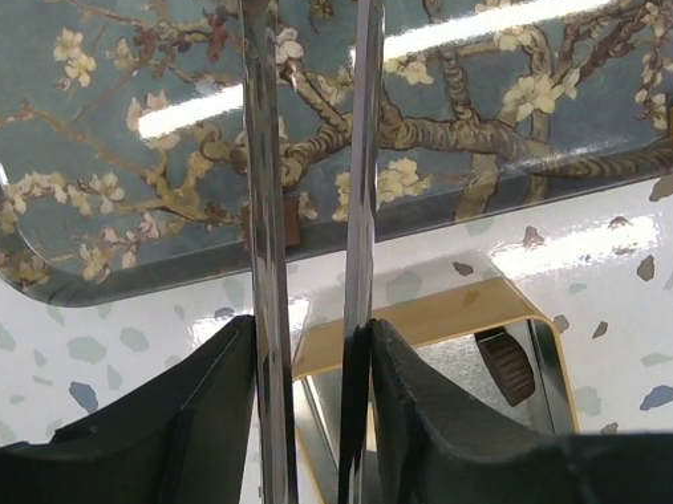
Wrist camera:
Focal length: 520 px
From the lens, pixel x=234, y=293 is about 10.2 inches away.
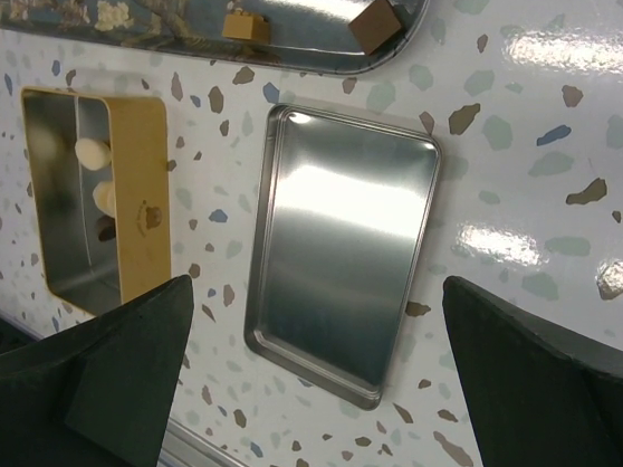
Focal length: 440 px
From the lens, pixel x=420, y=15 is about 8.7 inches away.
